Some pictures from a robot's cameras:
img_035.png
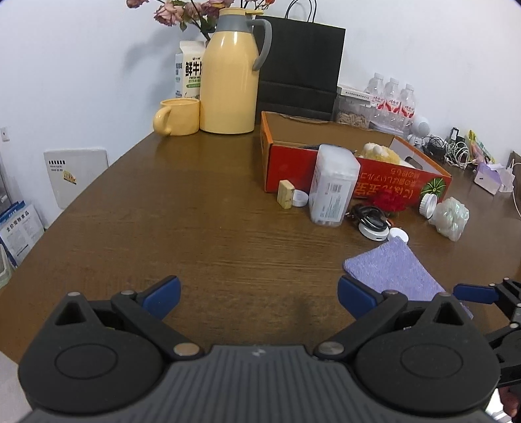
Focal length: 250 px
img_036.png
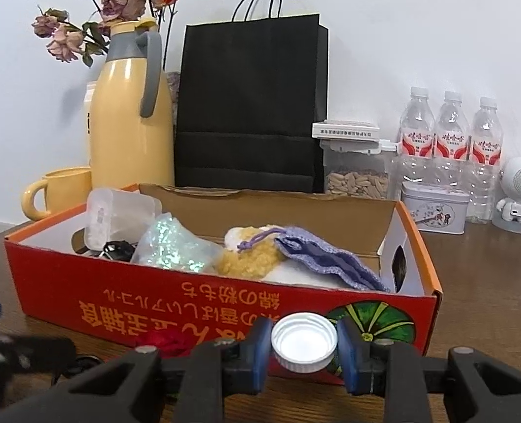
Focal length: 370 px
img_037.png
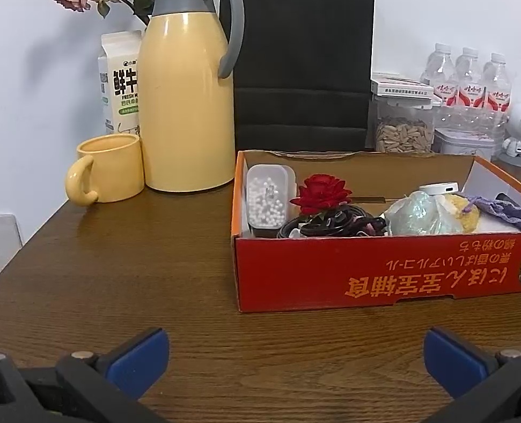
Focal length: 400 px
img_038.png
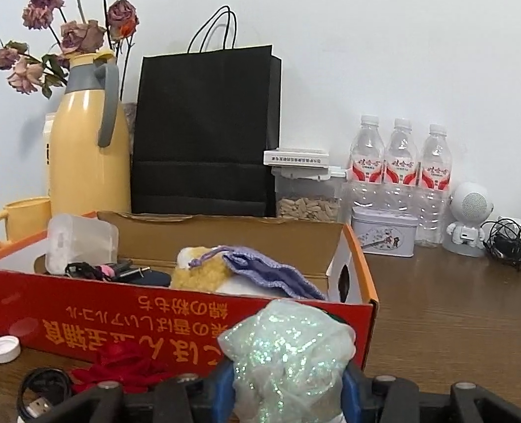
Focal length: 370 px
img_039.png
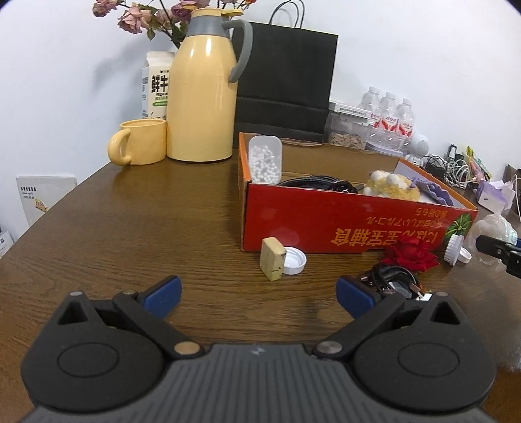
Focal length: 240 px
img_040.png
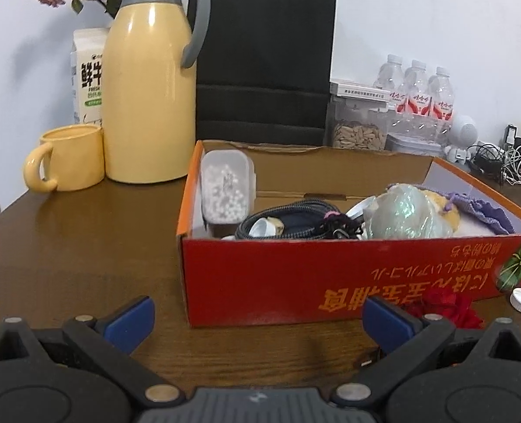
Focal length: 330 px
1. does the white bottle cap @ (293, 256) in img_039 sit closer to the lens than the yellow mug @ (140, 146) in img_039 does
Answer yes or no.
yes
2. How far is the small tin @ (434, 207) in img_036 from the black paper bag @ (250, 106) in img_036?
It comes to 33.6 centimetres.
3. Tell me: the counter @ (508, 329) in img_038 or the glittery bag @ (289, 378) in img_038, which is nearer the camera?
The glittery bag, I think.
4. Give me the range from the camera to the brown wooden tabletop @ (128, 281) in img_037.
Looks like 37.0 centimetres.
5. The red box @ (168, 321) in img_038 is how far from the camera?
Maybe 22.0 centimetres.
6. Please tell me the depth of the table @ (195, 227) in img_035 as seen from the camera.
The depth is 27.1 centimetres.
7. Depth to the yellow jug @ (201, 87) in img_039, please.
Depth: 38.2 centimetres.
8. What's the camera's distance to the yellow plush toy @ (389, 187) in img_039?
It's 27.9 centimetres away.
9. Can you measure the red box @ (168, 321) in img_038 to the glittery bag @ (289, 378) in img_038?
Looks like 13.0 centimetres.
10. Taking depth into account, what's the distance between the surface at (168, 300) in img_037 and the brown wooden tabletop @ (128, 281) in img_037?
About 5.5 centimetres.
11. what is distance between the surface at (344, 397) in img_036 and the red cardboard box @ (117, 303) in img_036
Roughly 15.8 centimetres in a straight line.
